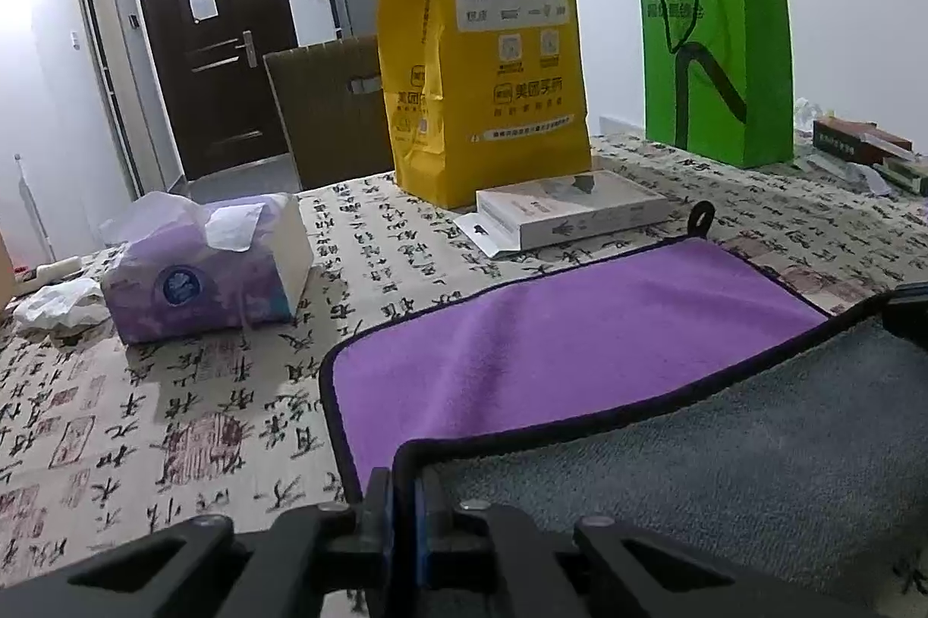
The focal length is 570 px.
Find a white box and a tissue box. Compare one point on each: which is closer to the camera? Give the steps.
White box: pixel (575, 208), depth ≈ 40.2 cm
Tissue box: pixel (211, 284), depth ≈ 35.2 cm
Depths: 35.2 < 40.2
Closer: tissue box
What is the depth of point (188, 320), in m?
0.364
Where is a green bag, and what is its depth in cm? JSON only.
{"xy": [719, 49], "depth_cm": 47.6}
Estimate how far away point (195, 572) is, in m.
0.074
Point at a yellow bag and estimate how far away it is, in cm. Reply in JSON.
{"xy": [484, 49], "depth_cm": 42.1}
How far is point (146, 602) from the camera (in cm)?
6.4
